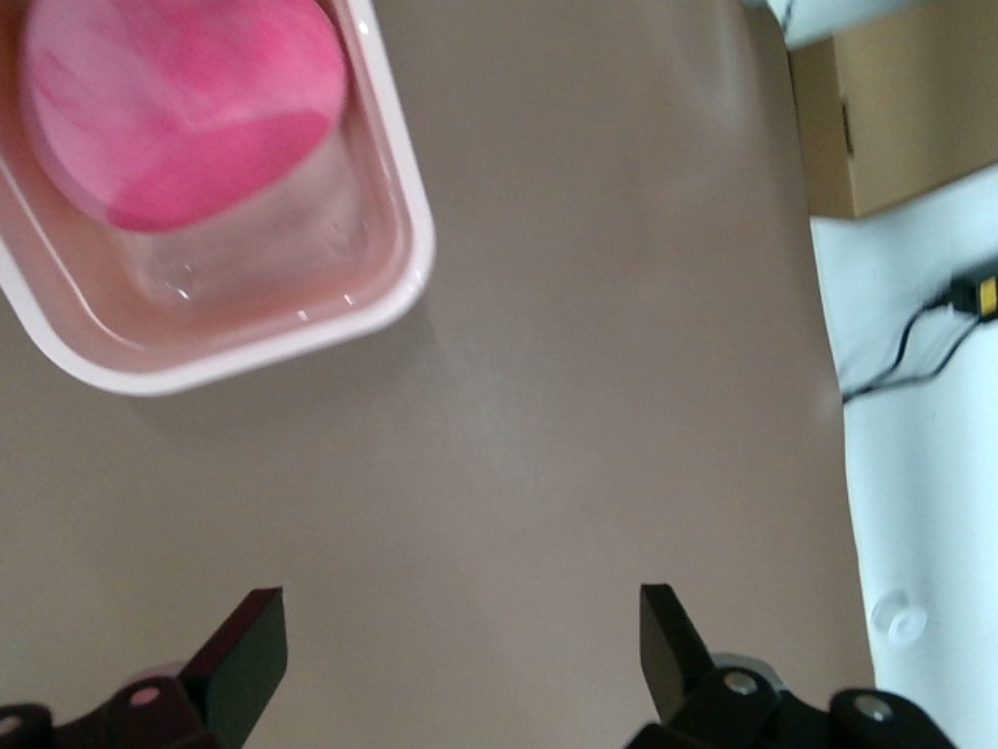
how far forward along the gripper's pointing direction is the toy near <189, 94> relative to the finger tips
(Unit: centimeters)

19.5 cm

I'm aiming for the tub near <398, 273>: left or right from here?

left

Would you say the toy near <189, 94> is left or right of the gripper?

left

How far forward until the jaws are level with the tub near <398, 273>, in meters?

0.236 m

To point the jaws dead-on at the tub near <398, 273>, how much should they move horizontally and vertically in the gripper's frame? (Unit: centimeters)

left by 5.4 cm; up by 9.9 cm

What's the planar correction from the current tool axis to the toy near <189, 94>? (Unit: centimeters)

left by 16.2 cm; up by 19.6 cm

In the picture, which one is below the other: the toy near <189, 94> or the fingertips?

the fingertips

